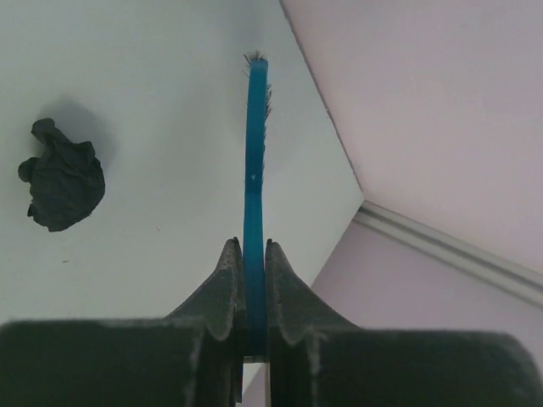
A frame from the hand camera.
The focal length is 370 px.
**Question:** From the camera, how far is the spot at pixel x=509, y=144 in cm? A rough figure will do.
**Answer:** 25 centimeters

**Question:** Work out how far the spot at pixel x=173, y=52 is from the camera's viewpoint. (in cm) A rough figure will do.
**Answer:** 20 centimeters

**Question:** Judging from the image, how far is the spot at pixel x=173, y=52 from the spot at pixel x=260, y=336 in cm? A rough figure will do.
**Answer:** 18 centimeters

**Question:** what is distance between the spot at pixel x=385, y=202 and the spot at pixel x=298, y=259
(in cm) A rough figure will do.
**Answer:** 15 centimeters

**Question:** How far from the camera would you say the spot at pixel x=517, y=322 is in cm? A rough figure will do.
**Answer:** 41 centimeters

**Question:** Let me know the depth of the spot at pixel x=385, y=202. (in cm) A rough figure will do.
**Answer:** 48 centimeters

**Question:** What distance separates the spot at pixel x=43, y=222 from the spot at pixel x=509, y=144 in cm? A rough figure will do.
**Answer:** 29 centimeters

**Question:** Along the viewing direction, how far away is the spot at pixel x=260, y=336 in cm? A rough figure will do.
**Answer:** 8 centimeters

